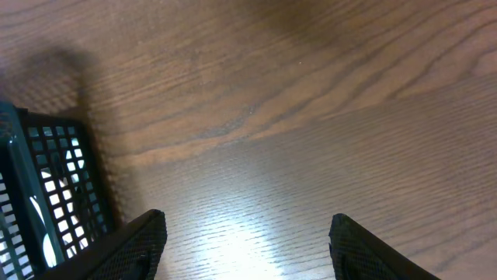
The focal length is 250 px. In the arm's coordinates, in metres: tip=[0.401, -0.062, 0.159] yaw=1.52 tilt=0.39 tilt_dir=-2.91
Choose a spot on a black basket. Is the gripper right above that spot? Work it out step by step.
Black basket: pixel (56, 215)
Where the gripper would land: (265, 163)
Error right in the picture ≈ -0.178 m
Error up in the picture ≈ -0.038 m
Picture right, in the arm's axes = (cos(yaw), sin(yaw)) = (cos(1.52), sin(1.52)) = (0.051, 0.999)
Picture up, in the arm's axes = (-sin(yaw), cos(yaw)) = (-0.999, 0.051)
Move = error right × picture right + error up × picture up = -0.178 × (0.051, 0.999) + (-0.038) × (-0.999, 0.051) = (0.029, -0.180) m
Target = tip + move = (0.401, -0.062) + (0.029, -0.180) = (0.430, -0.242) m
Distance to move = √(0.029² + (-0.180)²) = 0.182 m
Lined up (within 0.02 m)? 0.182 ≥ 0.02, so no
